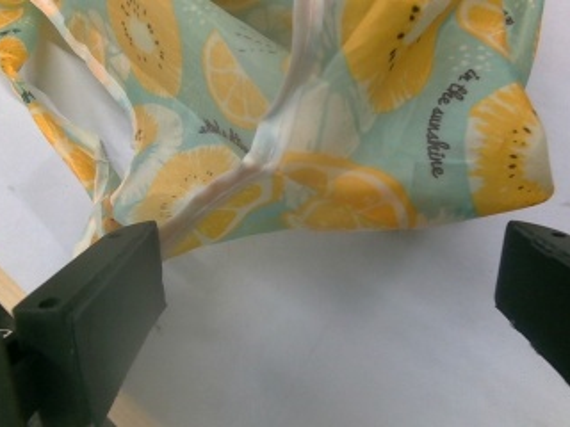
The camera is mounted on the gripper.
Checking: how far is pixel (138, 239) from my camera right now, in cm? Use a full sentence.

From the lens, pixel (138, 239) is about 8.5 cm away.

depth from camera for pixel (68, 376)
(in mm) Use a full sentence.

The camera is separated from pixel (68, 376) by 61 mm.

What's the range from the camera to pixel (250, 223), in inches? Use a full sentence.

From the lens, pixel (250, 223) is about 4.8 in away.

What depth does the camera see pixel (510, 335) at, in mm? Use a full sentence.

Looking through the camera, pixel (510, 335) is about 175 mm away.

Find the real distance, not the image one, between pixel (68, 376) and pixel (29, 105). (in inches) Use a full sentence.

The straight-line distance between pixel (68, 376) and pixel (29, 105) is 8.5 in.

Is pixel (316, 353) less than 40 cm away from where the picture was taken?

Yes

